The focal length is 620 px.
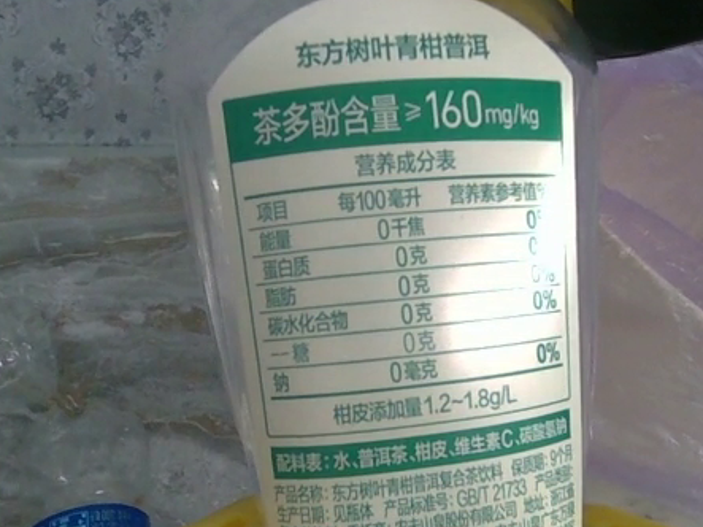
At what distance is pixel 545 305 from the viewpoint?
6.9 cm

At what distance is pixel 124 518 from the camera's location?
31.6 centimetres

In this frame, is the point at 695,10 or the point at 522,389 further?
the point at 695,10

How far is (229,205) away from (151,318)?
0.437 m

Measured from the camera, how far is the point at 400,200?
0.065 meters

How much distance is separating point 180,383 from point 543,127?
0.416m

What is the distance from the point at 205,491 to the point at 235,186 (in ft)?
1.203

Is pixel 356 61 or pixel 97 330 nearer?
pixel 356 61

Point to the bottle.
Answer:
[403, 243]

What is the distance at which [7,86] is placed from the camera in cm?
55.9

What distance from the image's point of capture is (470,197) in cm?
6.6

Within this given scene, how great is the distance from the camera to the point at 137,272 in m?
0.510

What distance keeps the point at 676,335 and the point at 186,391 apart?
35.1 cm

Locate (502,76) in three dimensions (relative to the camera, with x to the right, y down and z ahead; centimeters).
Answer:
(1.6, -2.0, 6.7)

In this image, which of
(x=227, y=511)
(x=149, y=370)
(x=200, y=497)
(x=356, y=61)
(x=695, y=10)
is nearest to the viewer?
(x=356, y=61)

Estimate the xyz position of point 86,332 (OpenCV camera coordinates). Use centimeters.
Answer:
(-18.4, 4.9, 45.3)

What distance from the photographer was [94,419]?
406 mm

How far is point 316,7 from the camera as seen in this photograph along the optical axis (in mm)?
66
